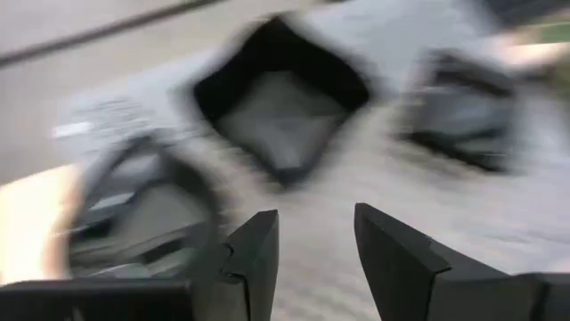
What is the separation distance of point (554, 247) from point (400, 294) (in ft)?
0.595

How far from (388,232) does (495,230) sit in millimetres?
156

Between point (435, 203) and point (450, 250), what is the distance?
0.141 meters

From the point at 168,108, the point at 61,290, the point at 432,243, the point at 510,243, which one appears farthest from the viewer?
the point at 168,108

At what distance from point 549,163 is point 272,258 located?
0.724 ft

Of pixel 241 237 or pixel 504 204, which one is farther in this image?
pixel 504 204

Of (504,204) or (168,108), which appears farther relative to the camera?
(168,108)

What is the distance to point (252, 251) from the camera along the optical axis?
6.9 cm

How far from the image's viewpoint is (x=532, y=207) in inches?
7.53

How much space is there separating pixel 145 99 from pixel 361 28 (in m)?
0.193

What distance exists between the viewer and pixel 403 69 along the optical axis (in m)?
0.232

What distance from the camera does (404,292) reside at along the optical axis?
69 millimetres

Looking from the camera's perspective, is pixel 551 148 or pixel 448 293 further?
pixel 551 148

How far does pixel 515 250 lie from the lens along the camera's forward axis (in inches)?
7.26

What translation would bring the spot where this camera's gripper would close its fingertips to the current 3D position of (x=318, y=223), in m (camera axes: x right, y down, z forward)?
(0.010, 0.020, 0.080)

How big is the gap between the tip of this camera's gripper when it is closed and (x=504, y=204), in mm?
161

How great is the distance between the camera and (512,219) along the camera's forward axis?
189mm

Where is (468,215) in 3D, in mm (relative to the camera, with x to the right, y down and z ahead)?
(122, 35, 193)

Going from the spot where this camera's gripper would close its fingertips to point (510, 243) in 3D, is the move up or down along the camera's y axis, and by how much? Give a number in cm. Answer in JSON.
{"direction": "down", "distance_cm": 3.3}

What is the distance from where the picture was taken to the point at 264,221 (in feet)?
0.294

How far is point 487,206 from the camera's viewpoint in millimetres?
193

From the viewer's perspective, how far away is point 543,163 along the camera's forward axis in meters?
0.200

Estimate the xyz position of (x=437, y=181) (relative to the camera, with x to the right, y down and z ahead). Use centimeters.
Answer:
(10.6, 1.3, 20.2)

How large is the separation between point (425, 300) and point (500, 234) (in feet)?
0.553

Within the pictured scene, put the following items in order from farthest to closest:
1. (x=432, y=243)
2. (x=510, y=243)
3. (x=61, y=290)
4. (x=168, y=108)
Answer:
(x=168, y=108) > (x=510, y=243) > (x=432, y=243) > (x=61, y=290)

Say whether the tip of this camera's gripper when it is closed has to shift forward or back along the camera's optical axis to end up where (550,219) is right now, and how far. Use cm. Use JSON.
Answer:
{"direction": "forward", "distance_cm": 7.8}

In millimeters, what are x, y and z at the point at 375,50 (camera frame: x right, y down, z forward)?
(73, -94, 238)
